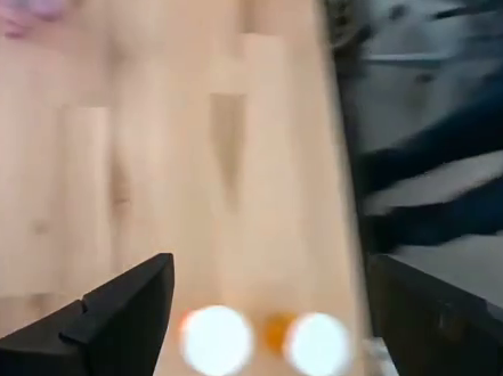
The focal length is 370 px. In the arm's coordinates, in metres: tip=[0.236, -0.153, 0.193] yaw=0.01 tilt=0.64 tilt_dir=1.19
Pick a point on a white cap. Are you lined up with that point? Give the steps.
White cap: at (217, 337)
Where the gripper would land if lowered vertically: (185, 289)
Gap right in the image ≈ 0.017 m
Gap up in the image ≈ -0.035 m
Image right, in the arm's axes = (cos(yaw), sin(yaw)) = (cos(0.01), sin(0.01)) = (1.000, 0.010)
Image up, in the arm's axes = (-sin(yaw), cos(yaw)) = (-0.010, 1.000)
Move = gap right · image right + gap up · image up = 0.017 · (1.000, 0.010) + (-0.035) · (-0.010, 1.000) = (0.017, -0.035) m
Target = tip + move = (0.236, -0.153) + (0.017, -0.035) = (0.253, -0.188) m
Distance to move = √(0.017² + (-0.035)²) = 0.039 m
Lined up (within 0.02 m)? 0.039 ≥ 0.02, so no
